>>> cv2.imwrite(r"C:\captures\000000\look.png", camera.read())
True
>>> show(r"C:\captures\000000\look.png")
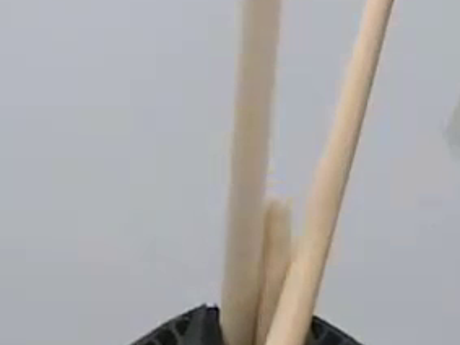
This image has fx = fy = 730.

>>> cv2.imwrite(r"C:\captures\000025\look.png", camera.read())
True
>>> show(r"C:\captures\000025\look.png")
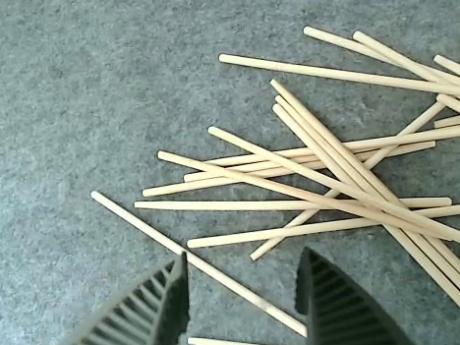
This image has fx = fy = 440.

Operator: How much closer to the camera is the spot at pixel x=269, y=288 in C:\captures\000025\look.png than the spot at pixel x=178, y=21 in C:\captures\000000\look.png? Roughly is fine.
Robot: 5 inches.
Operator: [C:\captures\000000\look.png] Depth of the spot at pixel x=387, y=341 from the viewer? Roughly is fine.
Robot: 16 inches.
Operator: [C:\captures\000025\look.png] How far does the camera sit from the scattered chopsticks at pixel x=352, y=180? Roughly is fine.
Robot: 11 inches.
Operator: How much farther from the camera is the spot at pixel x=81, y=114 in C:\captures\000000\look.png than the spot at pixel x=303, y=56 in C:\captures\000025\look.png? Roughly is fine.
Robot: 4 inches.
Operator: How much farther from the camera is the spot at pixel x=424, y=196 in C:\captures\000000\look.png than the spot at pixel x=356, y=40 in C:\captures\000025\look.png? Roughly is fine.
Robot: 3 inches.
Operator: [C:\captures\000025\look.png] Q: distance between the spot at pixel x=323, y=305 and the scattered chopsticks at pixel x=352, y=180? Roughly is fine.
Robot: 7 inches.
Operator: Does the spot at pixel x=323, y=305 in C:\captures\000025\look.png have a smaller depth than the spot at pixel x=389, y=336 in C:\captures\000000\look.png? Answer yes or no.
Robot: Yes.
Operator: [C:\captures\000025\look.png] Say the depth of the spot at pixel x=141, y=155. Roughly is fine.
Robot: 13 inches.
